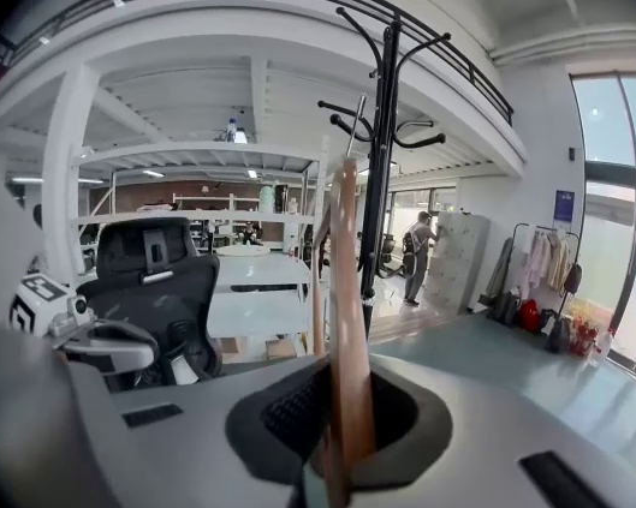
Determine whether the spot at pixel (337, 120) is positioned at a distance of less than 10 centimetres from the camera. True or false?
False.

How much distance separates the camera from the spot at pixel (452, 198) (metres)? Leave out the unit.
3.267

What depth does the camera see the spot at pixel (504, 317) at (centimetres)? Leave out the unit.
174.5

